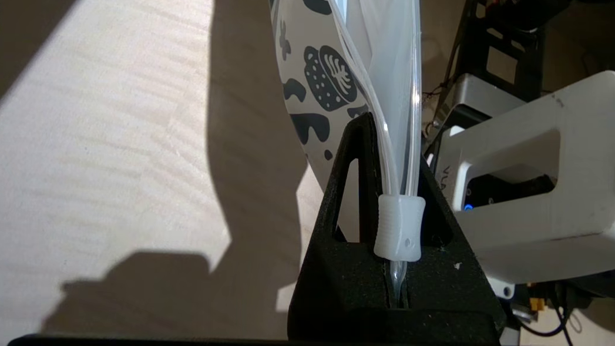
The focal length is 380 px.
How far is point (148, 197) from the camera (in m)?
0.22
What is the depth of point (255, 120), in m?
0.26
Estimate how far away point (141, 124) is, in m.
0.23
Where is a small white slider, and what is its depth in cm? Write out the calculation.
Position in the image: (399, 229)
Edge pixels: (396, 261), (402, 194)
Span in the image = sqrt((402 - 396)^2 + (261 - 194)^2) = 67 px
Real span ≈ 1.4 cm
Distance from the camera = focal length * real span / span in the image = 380 * 1.4 / 67 = 7.9 cm
